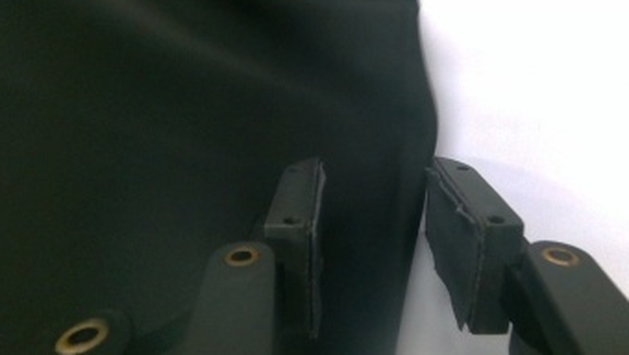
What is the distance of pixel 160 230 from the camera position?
134 millimetres

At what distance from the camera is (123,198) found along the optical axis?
0.459ft

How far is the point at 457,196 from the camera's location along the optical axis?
0.082m

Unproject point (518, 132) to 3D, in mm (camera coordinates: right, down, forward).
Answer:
(71, -16, 134)

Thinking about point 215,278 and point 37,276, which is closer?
point 215,278

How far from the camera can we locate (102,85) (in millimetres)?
162

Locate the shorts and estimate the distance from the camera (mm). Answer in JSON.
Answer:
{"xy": [135, 130], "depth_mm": 150}

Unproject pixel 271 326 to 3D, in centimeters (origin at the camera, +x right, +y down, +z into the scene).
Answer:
(-0.6, 2.0, 5.4)

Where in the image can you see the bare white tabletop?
(598,84)

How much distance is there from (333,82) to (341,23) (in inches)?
0.98

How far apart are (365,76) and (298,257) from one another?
0.086 m

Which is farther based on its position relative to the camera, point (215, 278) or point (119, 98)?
point (119, 98)

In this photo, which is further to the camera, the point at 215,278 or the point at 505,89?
the point at 505,89

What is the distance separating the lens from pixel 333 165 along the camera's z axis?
132 millimetres

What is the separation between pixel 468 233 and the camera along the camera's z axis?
0.248 ft

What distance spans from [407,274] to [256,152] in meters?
0.066

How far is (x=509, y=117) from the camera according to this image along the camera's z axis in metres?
0.136

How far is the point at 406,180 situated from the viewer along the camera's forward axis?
12.2cm

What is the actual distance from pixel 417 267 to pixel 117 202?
0.100 m
